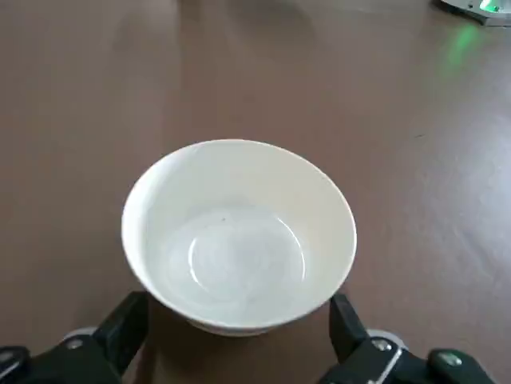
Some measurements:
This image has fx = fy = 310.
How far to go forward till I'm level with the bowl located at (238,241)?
46 millimetres
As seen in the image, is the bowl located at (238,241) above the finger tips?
yes
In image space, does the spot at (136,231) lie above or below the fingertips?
above
